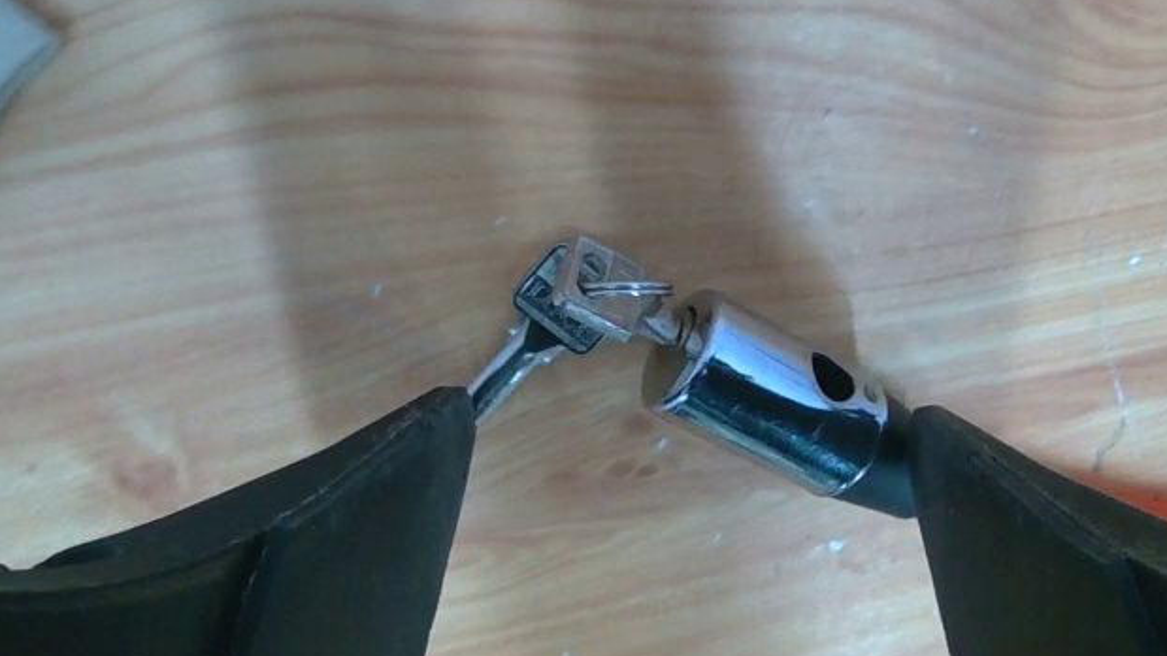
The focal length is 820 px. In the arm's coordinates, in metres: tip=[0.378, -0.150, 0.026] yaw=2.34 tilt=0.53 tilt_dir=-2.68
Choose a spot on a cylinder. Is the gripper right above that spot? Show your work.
Cylinder: at (745, 385)
Spot straight below the gripper: (687, 414)
Gap right in the picture ≈ 0.009 m
Gap up in the picture ≈ 0.009 m
Picture right, in the arm's axes = (cos(yaw), sin(yaw)) = (cos(2.34), sin(2.34)) = (-0.696, 0.718)
Picture up, in the arm's axes = (-sin(yaw), cos(yaw)) = (-0.718, -0.696)
Move = gap right × picture right + gap up × picture up = 0.009 × (-0.696, 0.718) + 0.009 × (-0.718, -0.696) = (-0.013, 0.000) m
Goal = tip + move = (0.378, -0.150) + (-0.013, 0.000) = (0.365, -0.150) m
Distance to move = √((-0.013)² + 0.000²) = 0.013 m
Lined up (within 0.02 m)? 0.013 < 0.02, so yes
